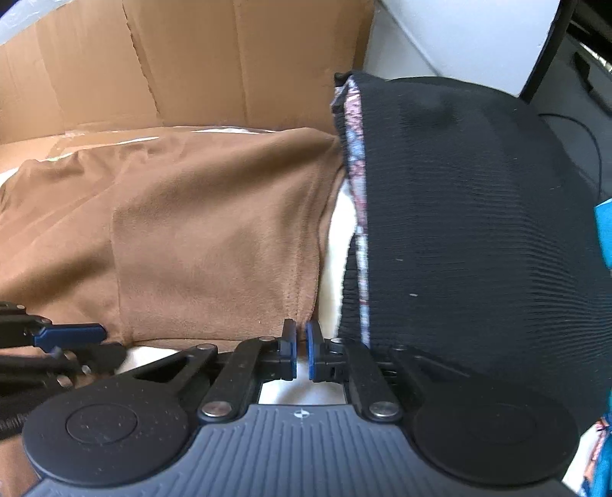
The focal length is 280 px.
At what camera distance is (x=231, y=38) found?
205 millimetres

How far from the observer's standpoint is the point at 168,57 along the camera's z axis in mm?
224

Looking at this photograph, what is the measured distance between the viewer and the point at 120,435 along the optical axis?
0.04m

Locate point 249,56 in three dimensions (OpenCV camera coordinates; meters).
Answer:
(-0.050, -0.190, 0.223)

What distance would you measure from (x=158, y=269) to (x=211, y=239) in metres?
0.04

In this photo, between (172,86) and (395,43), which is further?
(172,86)

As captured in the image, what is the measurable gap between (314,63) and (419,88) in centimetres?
12.5

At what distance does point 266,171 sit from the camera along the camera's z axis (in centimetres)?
21.7

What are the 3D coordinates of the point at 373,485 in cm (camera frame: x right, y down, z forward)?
(1.2, 3.9, 3.6)

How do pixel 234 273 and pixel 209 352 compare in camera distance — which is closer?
pixel 209 352

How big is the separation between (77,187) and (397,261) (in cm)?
31.6

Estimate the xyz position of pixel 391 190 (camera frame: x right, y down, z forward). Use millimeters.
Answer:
(40, -29, 121)

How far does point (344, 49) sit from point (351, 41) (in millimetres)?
10

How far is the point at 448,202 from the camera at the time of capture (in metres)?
0.12

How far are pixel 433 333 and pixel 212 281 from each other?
5.42 inches

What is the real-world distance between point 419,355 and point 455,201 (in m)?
0.07

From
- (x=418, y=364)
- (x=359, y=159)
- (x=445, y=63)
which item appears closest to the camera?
(x=418, y=364)

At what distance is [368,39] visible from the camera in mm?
204

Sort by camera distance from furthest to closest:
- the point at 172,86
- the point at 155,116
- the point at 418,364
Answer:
the point at 155,116
the point at 172,86
the point at 418,364

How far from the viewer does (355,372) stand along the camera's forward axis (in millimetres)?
75

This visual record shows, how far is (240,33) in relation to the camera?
20.0cm

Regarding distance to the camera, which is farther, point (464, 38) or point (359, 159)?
point (464, 38)

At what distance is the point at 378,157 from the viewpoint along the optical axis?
0.13m
